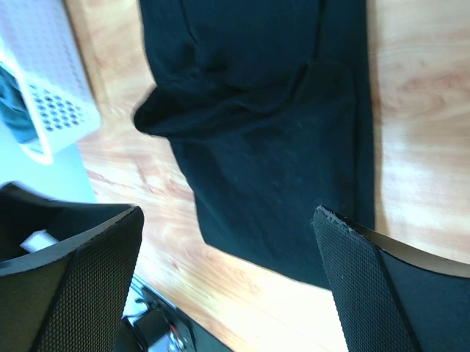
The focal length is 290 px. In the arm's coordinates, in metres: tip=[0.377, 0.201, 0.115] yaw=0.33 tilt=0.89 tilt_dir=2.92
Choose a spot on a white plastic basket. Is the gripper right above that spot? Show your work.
White plastic basket: pixel (38, 47)
Going straight down, the gripper lands at: (321, 165)
Offset right in the image ≈ -0.425 m
Offset up in the image ≈ 0.075 m
Image right, in the arm's axes = (cos(yaw), sin(yaw)) = (cos(0.33), sin(0.33)) = (0.946, 0.324)
Image up, in the arm's axes = (-sin(yaw), cos(yaw)) = (-0.324, 0.946)
Move = offset right × image right + offset up × image up = -0.425 × (0.946, 0.324) + 0.075 × (-0.324, 0.946) = (-0.426, -0.067) m
Goal = tip + move = (0.377, 0.201) + (-0.426, -0.067) = (-0.049, 0.134) m
Distance to move = √((-0.426)² + (-0.067)²) = 0.431 m
Lined up (within 0.02 m)? 0.431 ≥ 0.02, so no
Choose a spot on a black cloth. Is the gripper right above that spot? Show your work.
Black cloth: pixel (260, 102)
Going straight down, the gripper lands at: (321, 165)
Offset right in the image ≈ -0.026 m
Offset up in the image ≈ 0.047 m
Image right, in the arm's axes = (cos(yaw), sin(yaw)) = (cos(0.33), sin(0.33)) = (0.946, 0.324)
Image up, in the arm's axes = (-sin(yaw), cos(yaw)) = (-0.324, 0.946)
Move = offset right × image right + offset up × image up = -0.026 × (0.946, 0.324) + 0.047 × (-0.324, 0.946) = (-0.040, 0.036) m
Goal = tip + move = (0.377, 0.201) + (-0.040, 0.036) = (0.337, 0.237) m
Distance to move = √((-0.040)² + 0.036²) = 0.054 m
Lined up (within 0.02 m)? 0.054 ≥ 0.02, so no
